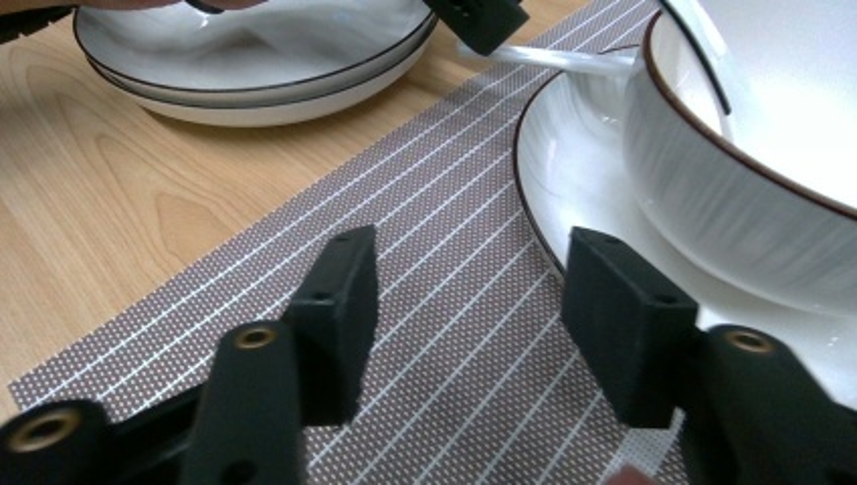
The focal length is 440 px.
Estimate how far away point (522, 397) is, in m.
0.138
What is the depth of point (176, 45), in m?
0.243
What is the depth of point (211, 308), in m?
0.157
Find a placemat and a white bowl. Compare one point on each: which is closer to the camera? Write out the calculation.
Placemat: pixel (486, 411), depth: about 13.5 cm
White bowl: pixel (288, 49), depth: about 24.6 cm
Comparison: 13.5 < 24.6
Closer to the camera: placemat
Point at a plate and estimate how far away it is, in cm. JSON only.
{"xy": [573, 182], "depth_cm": 18.1}
